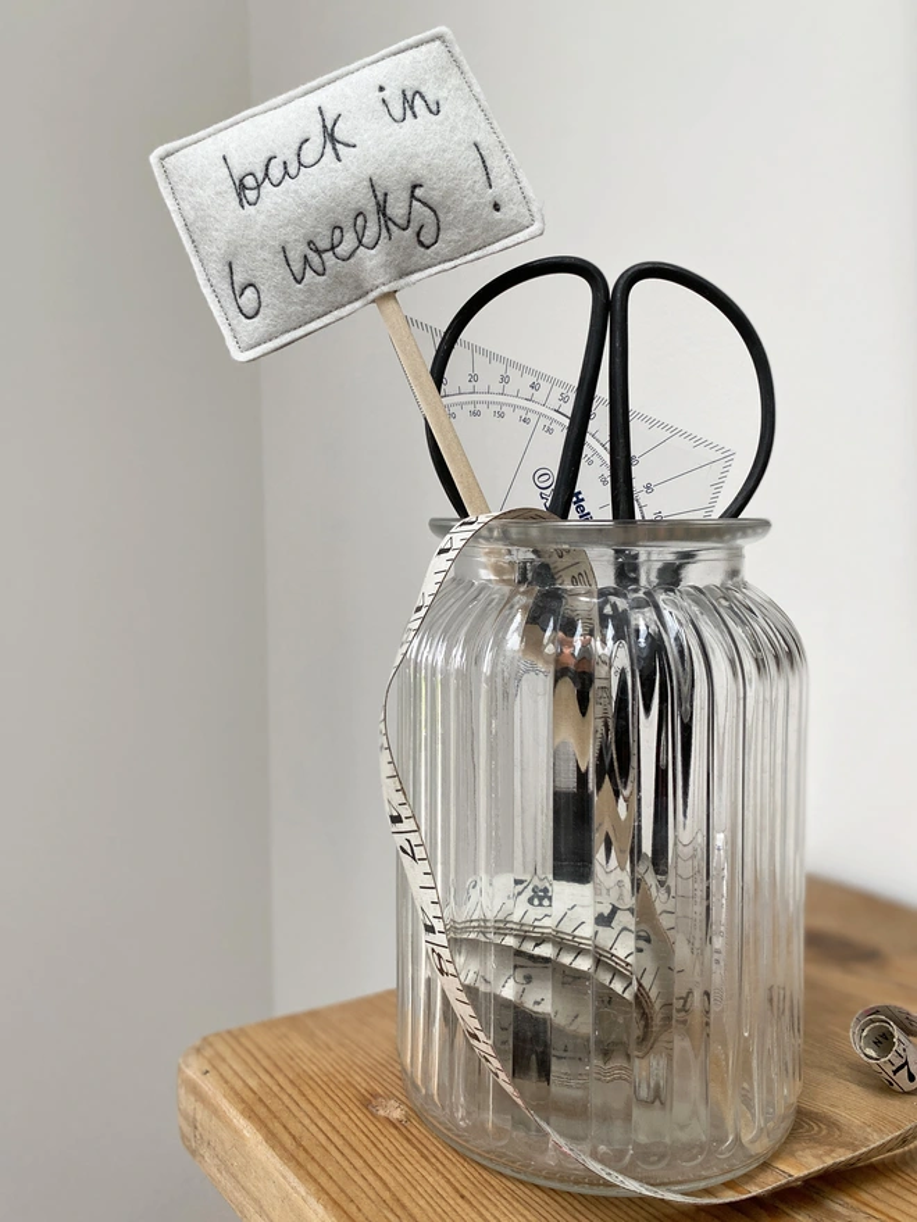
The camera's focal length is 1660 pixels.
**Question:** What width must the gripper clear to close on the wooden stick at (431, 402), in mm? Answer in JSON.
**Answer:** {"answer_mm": 6}

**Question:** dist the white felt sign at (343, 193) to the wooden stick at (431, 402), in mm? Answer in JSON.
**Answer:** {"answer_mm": 65}

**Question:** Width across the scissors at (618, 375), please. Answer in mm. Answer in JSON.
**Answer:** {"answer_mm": 102}

